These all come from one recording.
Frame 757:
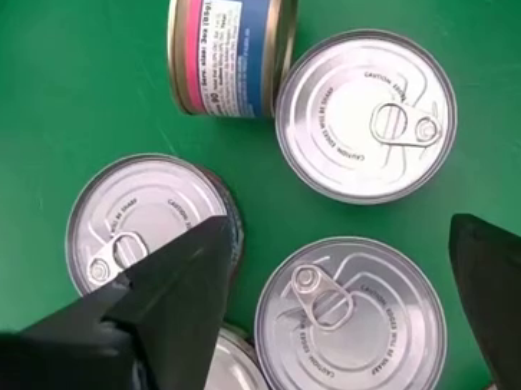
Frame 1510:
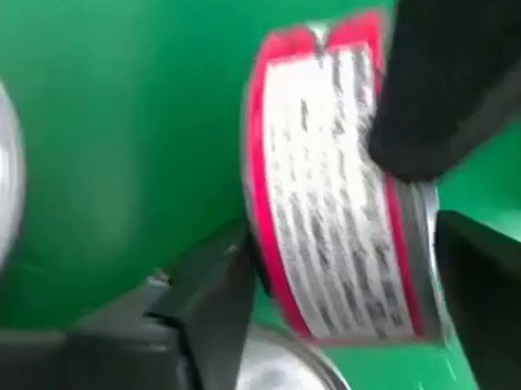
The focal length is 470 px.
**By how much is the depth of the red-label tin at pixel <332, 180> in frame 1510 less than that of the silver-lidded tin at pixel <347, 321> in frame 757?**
12.2 cm

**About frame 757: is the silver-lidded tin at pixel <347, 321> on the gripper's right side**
yes

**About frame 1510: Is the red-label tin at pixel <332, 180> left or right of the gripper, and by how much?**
0.4 cm left

